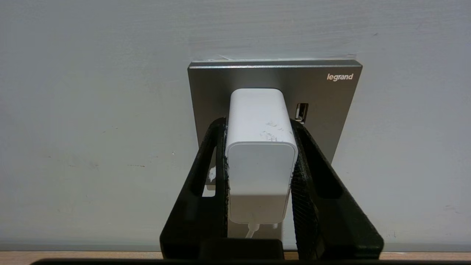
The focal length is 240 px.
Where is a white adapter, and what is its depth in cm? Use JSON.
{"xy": [260, 142], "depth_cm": 9.6}
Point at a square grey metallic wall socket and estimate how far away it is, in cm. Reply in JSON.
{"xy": [316, 82], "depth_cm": 13.1}
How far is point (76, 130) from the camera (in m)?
0.164
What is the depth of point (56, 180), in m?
0.193
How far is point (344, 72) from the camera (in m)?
0.128
